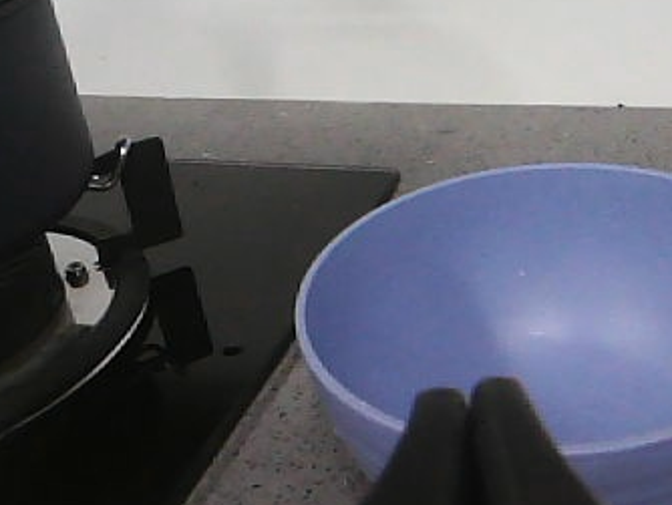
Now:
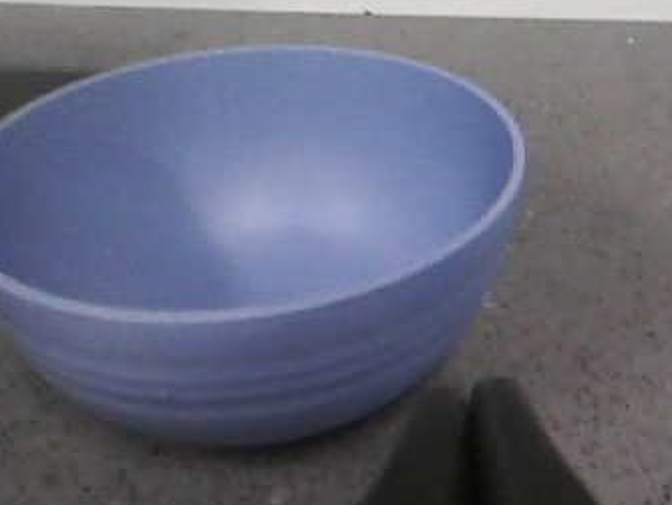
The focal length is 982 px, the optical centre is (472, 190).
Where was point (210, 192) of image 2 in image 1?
[500, 304]
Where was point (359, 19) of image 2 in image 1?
[613, 112]
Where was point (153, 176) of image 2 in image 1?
[453, 290]
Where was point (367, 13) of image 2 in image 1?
[620, 106]
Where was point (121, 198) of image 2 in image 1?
[427, 311]
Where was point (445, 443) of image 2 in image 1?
on the gripper
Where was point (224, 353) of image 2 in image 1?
hidden
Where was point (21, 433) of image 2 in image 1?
out of view
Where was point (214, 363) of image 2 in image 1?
hidden
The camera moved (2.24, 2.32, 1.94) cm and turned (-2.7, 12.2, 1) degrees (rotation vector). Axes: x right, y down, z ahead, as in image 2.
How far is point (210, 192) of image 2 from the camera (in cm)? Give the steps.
In image 1: (500, 304)
Lens distortion: small
Without the rotation = (500, 304) rotated by (2.7, -12.2, -1) degrees = (291, 260)
Disparity in x = 291 − 210 = 81 px
Pixels from centre = 291 − 472 = -181 px
Depth = (focal length × move right − pixels from centre × move ahead) ÷ disparity = (982 × 2.24 − (-181) × 1.94) ÷ 81 = (2199.68 − (-351.14)) ÷ 81 = 2550.82 ÷ 81 = 31.5 cm
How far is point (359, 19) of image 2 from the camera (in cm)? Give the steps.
In image 1: (613, 112)
Lens distortion: small
Without the rotation = (613, 112) rotated by (2.7, -12.2, -1) degrees = (401, 65)
Disparity in y = 65 − 19 = 46 px
Pixels from centre = 65 − 190 = -125 px
Depth = (focal length × move down − pixels from centre × move ahead) ÷ disparity = (982 × 2.32 − (-125) × 1.94) ÷ 46 = (2278.24 − (-242.5)) ÷ 46 = 2520.74 ÷ 46 = 54.8 cm
